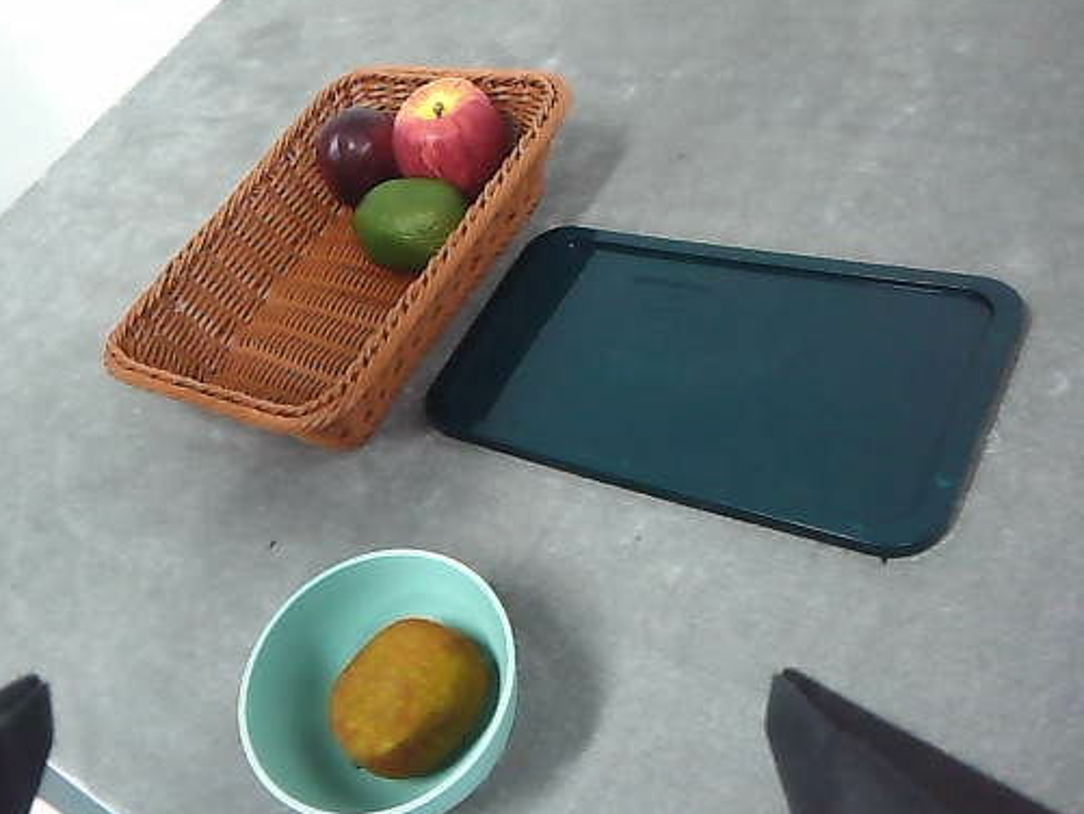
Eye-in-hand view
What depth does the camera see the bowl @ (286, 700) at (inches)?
around 17.1 in
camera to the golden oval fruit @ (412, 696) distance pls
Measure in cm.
around 40.3 cm
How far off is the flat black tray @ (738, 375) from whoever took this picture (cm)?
around 49.3 cm
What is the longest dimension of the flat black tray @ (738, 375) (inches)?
around 10.7 in
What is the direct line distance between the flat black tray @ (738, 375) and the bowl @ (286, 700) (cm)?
around 27.3 cm
